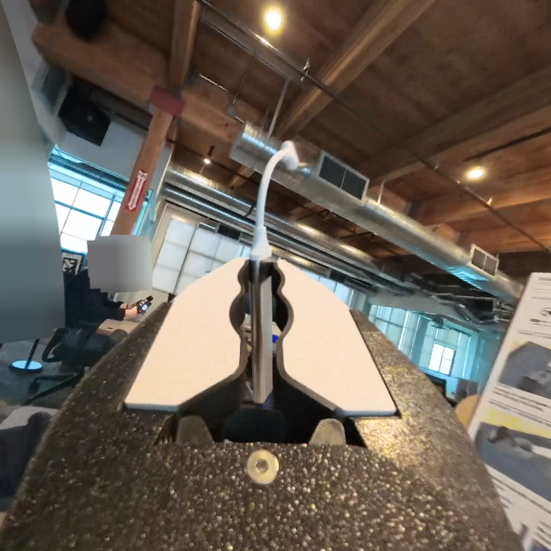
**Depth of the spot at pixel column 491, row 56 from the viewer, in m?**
2.128 metres

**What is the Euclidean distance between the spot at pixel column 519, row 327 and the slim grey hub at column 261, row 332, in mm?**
526 millimetres

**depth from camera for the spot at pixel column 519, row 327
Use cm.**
46.4 centimetres

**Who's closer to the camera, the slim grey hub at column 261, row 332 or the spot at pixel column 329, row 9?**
the slim grey hub at column 261, row 332

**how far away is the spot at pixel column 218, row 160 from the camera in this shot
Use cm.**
471.9 centimetres

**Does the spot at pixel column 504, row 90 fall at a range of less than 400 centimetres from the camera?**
yes

